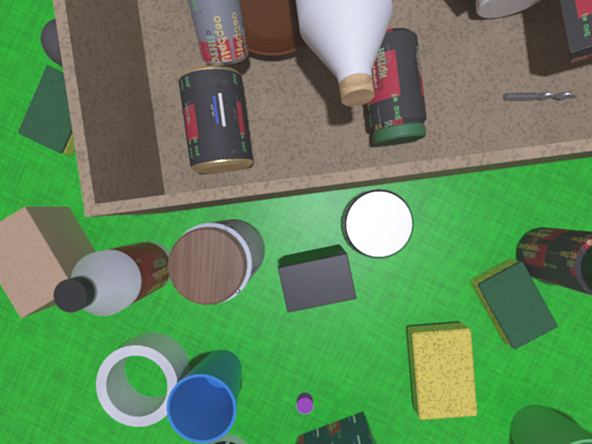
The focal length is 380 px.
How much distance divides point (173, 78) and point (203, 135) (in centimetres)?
12.7

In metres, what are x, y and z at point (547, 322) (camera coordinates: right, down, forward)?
(0.306, 0.122, 0.463)

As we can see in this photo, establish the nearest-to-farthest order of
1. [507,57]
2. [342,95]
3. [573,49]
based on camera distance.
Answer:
[342,95]
[573,49]
[507,57]

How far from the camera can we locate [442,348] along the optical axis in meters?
0.463

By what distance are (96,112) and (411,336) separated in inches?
16.72

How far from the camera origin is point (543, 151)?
1.038 feet

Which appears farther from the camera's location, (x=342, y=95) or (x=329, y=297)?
(x=329, y=297)

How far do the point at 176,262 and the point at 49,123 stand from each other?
278 millimetres

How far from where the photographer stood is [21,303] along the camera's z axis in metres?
0.430

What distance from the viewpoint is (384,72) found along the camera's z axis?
0.420 m

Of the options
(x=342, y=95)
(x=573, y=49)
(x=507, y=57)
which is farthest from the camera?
(x=507, y=57)

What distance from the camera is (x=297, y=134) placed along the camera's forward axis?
0.488 metres

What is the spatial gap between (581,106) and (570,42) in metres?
0.127

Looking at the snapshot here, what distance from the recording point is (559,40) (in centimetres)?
47.3

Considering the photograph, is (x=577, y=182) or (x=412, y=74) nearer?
(x=412, y=74)

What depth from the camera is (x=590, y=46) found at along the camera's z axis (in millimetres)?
375

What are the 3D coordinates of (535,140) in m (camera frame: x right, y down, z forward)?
(0.301, -0.102, 0.479)

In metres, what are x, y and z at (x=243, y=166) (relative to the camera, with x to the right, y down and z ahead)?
(-0.064, -0.067, 0.461)

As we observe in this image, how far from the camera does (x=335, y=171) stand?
0.488 m

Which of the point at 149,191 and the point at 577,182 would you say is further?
the point at 577,182

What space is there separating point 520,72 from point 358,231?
28.6 centimetres

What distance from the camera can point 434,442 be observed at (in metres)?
0.502

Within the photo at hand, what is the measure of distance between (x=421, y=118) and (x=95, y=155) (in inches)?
13.22
